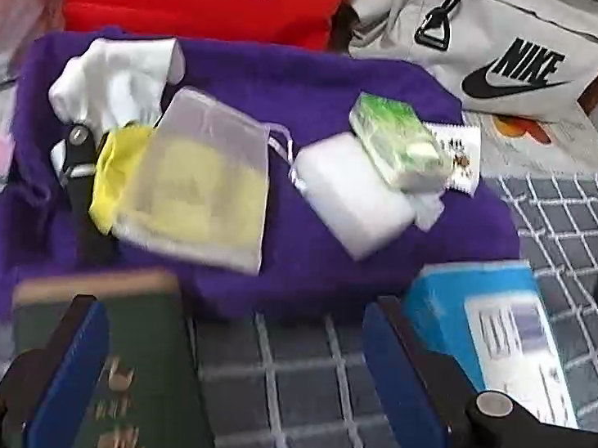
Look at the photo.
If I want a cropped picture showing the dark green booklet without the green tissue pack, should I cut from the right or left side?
Right
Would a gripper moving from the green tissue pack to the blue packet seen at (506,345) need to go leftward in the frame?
No
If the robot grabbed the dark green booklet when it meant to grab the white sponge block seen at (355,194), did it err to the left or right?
Left
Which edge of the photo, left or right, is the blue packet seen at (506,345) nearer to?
Right
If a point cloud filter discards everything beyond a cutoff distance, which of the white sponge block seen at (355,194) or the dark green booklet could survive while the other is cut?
The dark green booklet
